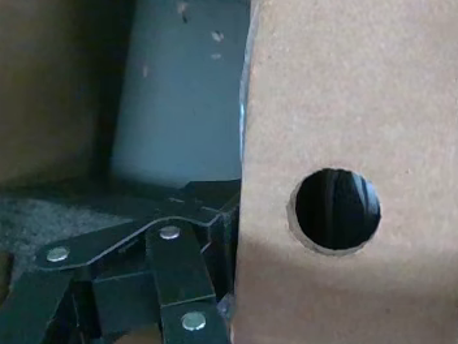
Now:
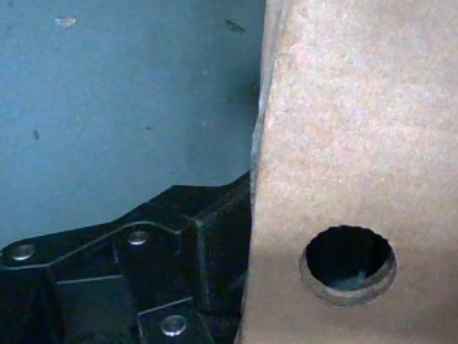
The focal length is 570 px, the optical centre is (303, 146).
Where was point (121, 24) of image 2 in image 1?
[242, 60]
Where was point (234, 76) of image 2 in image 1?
hidden
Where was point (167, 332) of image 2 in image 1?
on the gripper
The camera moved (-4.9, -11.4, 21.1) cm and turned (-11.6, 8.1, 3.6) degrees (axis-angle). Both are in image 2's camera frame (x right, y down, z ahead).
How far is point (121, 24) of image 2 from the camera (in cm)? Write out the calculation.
Same point in image 1: (242, 60)
Lens distortion: small
Corrected for the turn = (242, 60) rotated by (11.6, -8.1, -3.6) degrees = (143, -61)
Parallax in y = -61 − 24 = -85 px
Pixels from centre = -61 − 146 = -207 px
Depth = (focal length × move down − pixels from centre × move ahead) / parallax = (570 × (-11.4) − (-207) × 21.1) / (-85) = (-6498 − (-4367.7)) / (-85) = -2130.3 / (-85) = 25.1 cm
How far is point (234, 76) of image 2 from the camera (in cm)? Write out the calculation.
Same point in image 1: hidden, so can't triangulate
Estimated depth ≈ 25.9 cm
